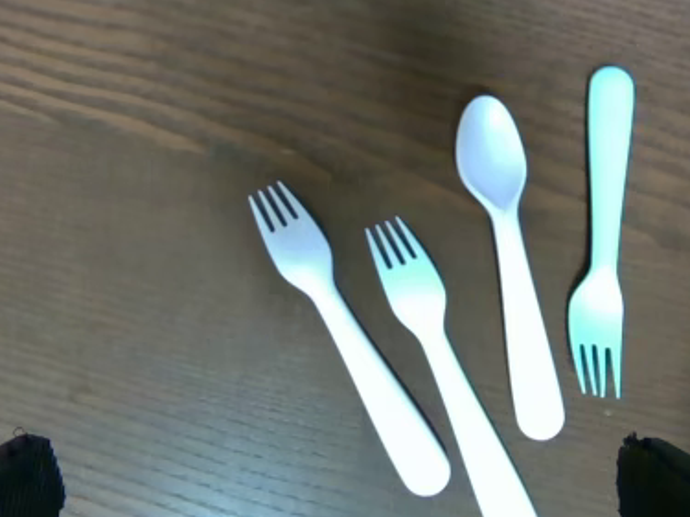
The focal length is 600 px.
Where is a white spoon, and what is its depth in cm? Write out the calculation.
Location: (494, 164)
Opposite edges: (477, 98), (552, 436)
Span in pixels = √((552 - 477)² + (436 - 98)²) = 346 px
Real span ≈ 16.2 cm
Distance = focal length × real span / span in pixels = 600 × 16.2 / 346 = 28.1 cm
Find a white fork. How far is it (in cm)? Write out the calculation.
Location: (595, 304)
Opposite edges: (592, 394), (608, 67)
Span in pixels = √((608 - 592)² + (394 - 67)²) = 327 px
Real span ≈ 16.0 cm
Distance = focal length × real span / span in pixels = 600 × 16.0 / 327 = 29.4 cm
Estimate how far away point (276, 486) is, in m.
0.27
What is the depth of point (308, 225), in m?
0.28
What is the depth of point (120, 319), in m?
0.28
